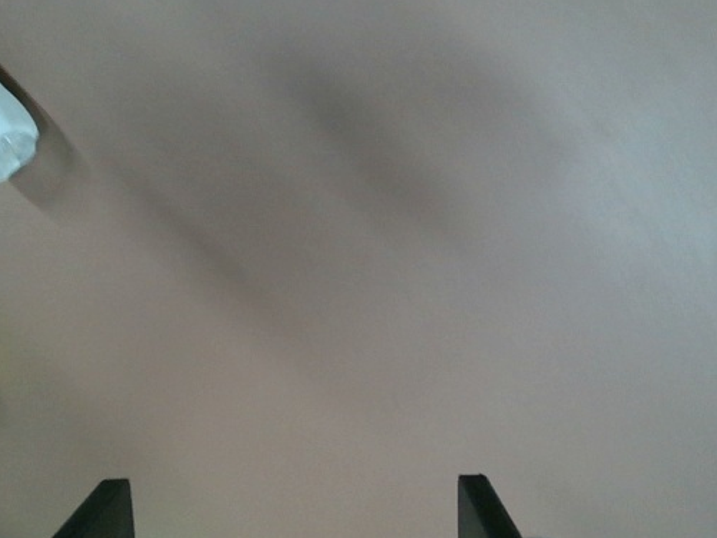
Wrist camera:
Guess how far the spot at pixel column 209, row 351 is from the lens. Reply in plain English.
17.9 inches.

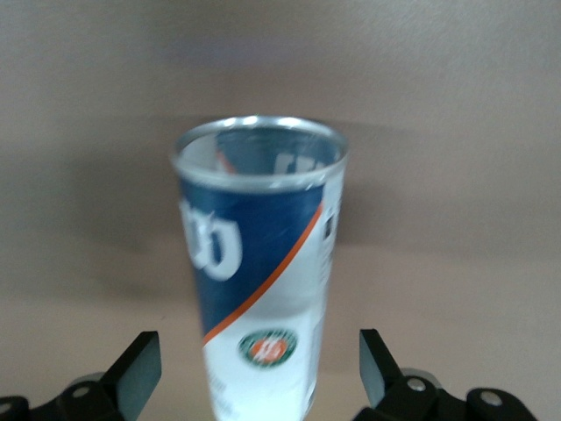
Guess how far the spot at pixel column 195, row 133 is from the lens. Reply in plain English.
7.2 inches.

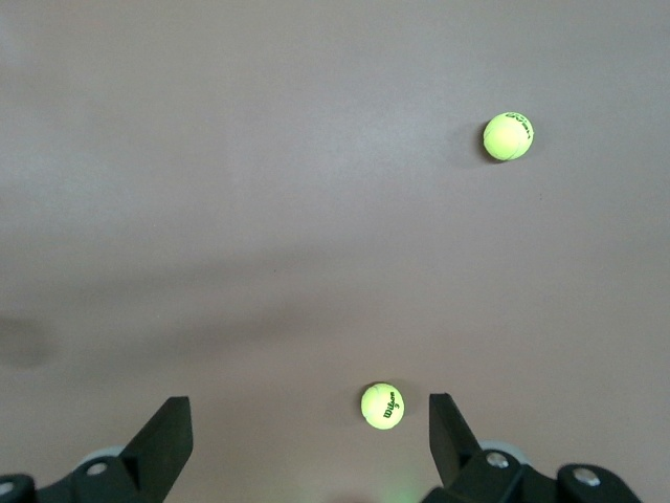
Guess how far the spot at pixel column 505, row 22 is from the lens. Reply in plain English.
23.0 inches.

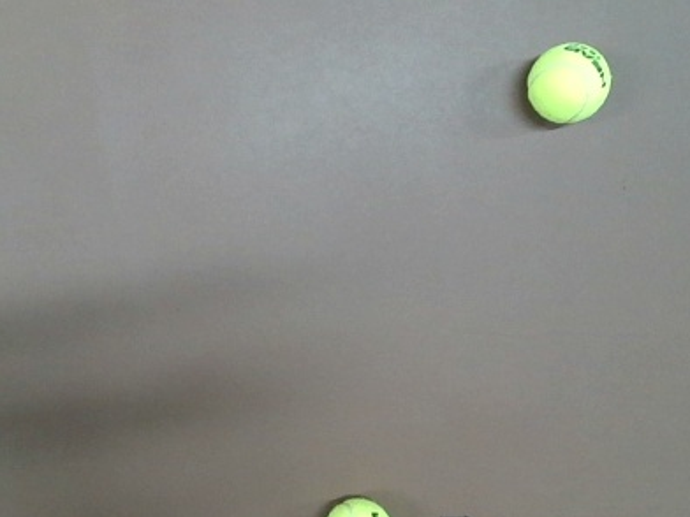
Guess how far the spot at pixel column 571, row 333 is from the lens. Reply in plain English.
26.6 inches.

